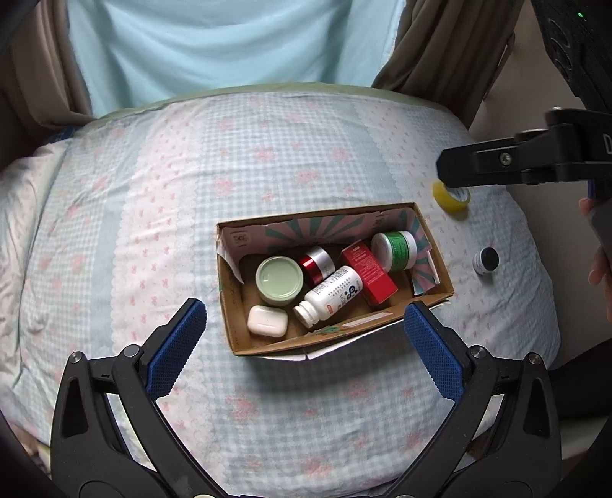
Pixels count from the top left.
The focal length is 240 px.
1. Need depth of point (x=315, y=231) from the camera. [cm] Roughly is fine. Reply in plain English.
The distance from the camera to point (x=315, y=231) is 37 centimeters.
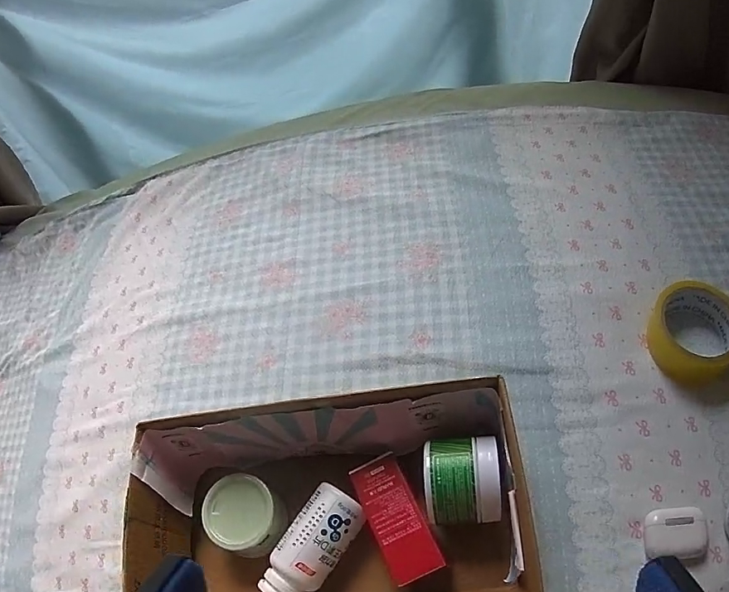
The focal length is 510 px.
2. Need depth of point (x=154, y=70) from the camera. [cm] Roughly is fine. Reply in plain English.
The distance from the camera to point (x=154, y=70) is 95 centimeters.
